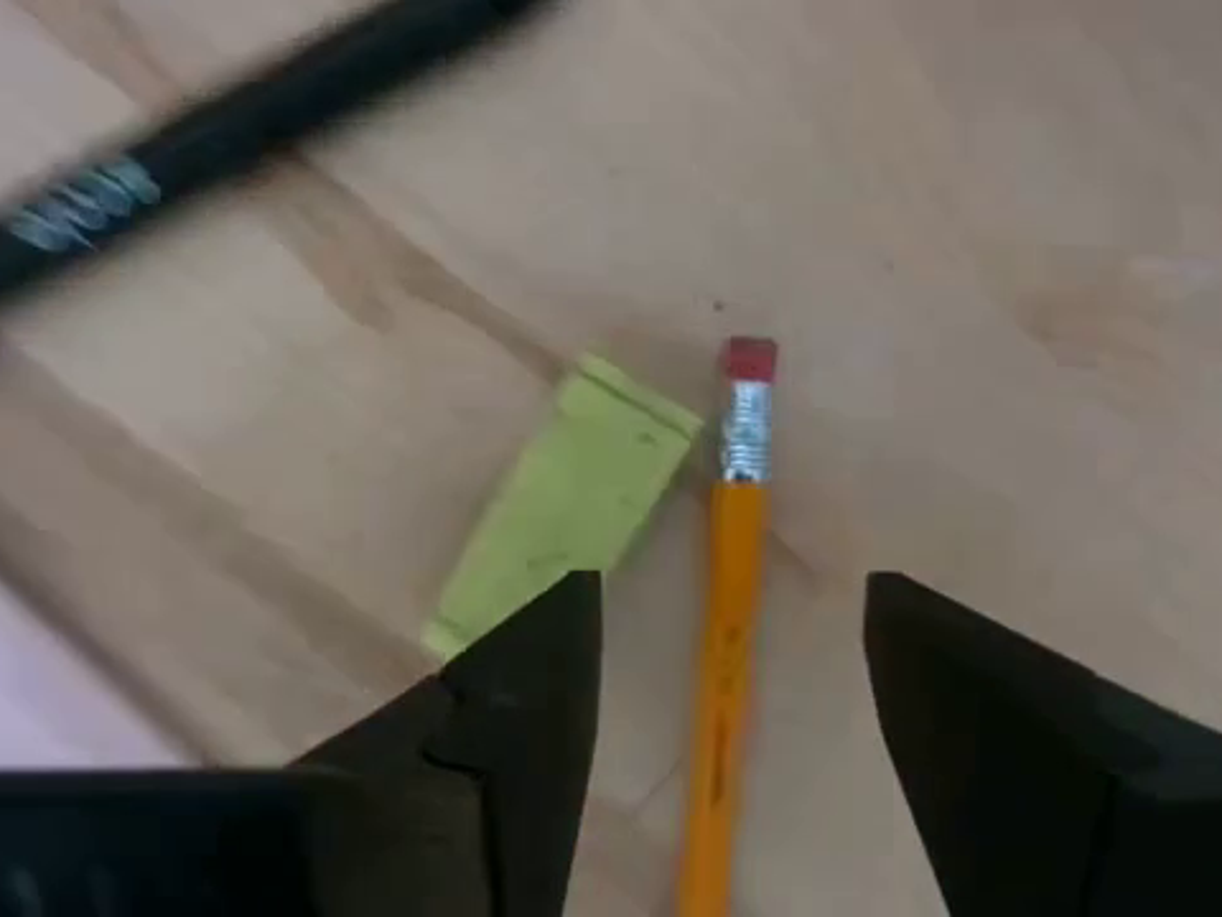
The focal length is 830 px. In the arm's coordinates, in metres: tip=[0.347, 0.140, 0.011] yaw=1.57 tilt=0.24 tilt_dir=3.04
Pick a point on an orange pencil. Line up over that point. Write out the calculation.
Orange pencil: at (724, 625)
Where the gripper would land: (723, 577)
Gap right in the image: about 0.001 m
Gap up in the image: about -0.007 m
Image right, in the arm's axes = (cos(yaw), sin(yaw)) = (cos(1.57), sin(1.57)) = (0.001, 1.000)
Image up, in the arm's axes = (-sin(yaw), cos(yaw)) = (-1.000, 0.001)
Move = gap right * image right + gap up * image up = 0.001 * (0.001, 1.000) + (-0.007) * (-1.000, 0.001) = (0.007, 0.001) m
Goal = tip + move = (0.347, 0.140) + (0.007, 0.001) = (0.354, 0.141) m
Distance to move = sqrt(0.007^2 + 0.001^2) = 0.007 m
Lined up before moving (within 0.02 m)? 0.007 < 0.02, so yes
